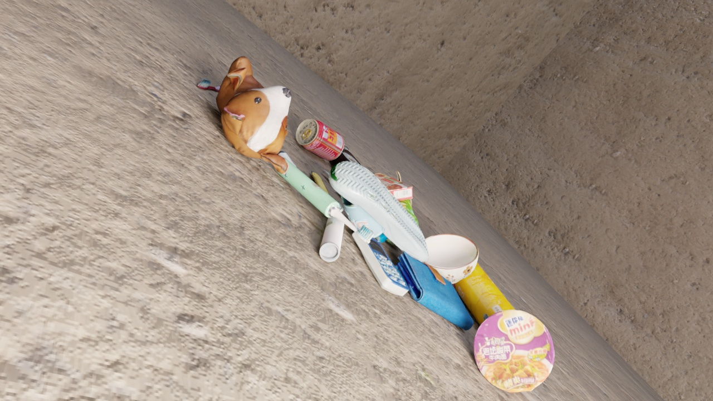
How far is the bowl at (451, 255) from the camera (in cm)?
96.8
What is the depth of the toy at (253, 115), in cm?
77.2
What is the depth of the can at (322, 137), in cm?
109.8
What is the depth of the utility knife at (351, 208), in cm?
95.7
